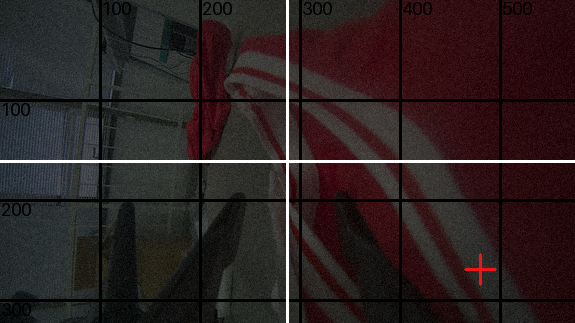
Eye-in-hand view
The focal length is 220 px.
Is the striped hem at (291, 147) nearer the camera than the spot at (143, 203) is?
yes
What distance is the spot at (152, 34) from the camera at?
around 2.02 metres
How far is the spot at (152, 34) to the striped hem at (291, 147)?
around 2.64 metres
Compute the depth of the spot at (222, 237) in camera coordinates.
around 0.08 metres
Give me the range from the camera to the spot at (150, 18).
around 1.94 metres
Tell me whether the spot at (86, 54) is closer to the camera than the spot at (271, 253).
no
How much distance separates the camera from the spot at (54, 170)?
around 1.92 metres
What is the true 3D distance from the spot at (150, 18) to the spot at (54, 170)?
around 1.62 metres
